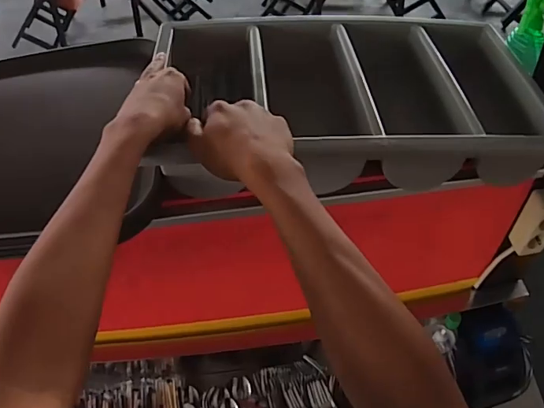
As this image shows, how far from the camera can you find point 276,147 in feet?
1.340

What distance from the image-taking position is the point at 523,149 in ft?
1.601

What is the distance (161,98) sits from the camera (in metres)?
0.446

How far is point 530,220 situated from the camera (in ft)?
2.088

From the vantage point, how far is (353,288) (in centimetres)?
33.6

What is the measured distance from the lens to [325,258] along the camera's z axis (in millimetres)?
352

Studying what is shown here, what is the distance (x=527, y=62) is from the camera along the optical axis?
629 millimetres
